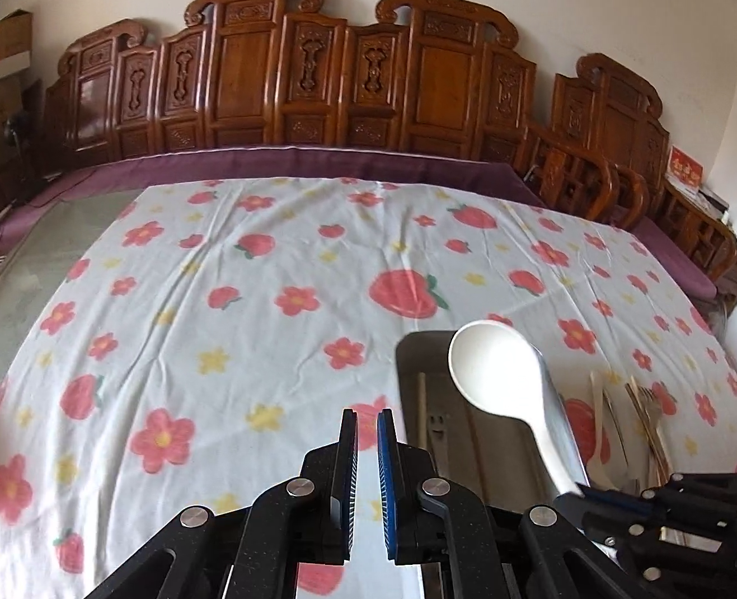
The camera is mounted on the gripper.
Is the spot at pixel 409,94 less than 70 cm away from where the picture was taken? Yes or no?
No.
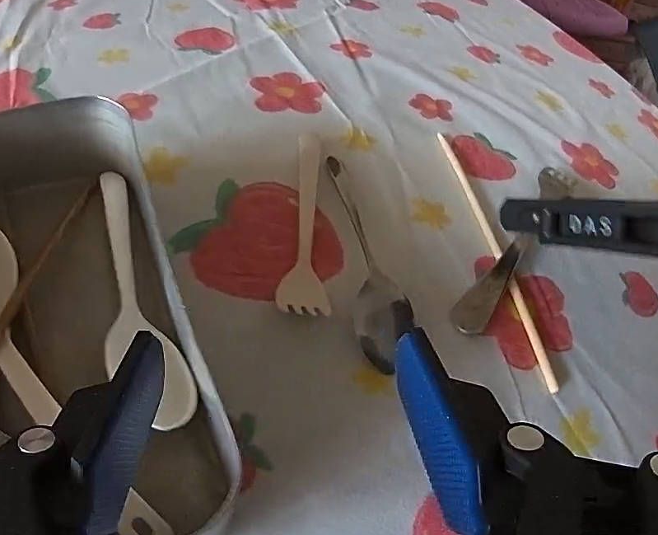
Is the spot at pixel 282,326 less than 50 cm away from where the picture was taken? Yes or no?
Yes.
